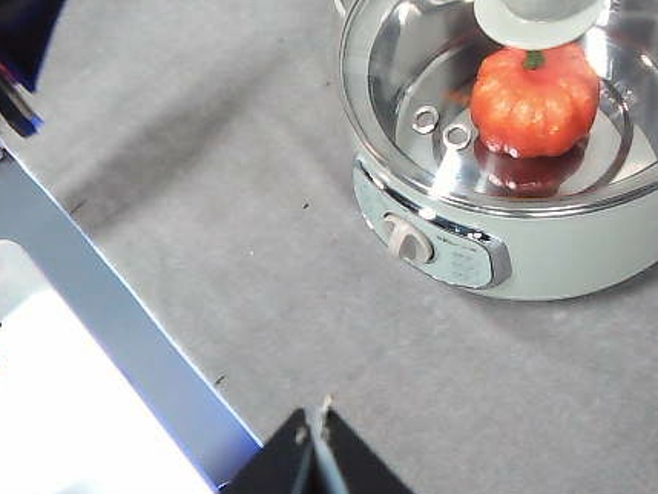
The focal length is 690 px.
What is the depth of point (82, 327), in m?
0.57
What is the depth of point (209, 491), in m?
0.49
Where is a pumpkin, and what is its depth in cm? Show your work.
Position in the image: (536, 100)
Endpoints: (468, 105), (598, 98)
Size in the image = √((598 − 468)² + (105 − 98)²) = 130 px
Physical size ≈ 8.1 cm
Distance from the camera = focal length × physical size / size in the image = 690 × 8.1 / 130 = 43.0 cm
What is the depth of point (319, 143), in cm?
59.2
